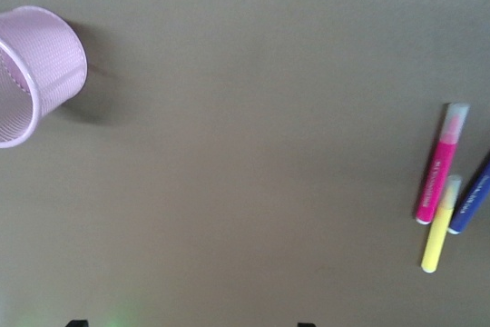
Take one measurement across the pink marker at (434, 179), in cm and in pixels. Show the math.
Actual size ≈ 12.8 cm
Edge pixels: (421, 222), (459, 104)
Size in the image = √((459 − 421)² + (222 − 104)²) = 124 px
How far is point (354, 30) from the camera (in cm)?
28.8
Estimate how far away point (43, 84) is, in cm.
25.5
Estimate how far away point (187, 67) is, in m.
0.32
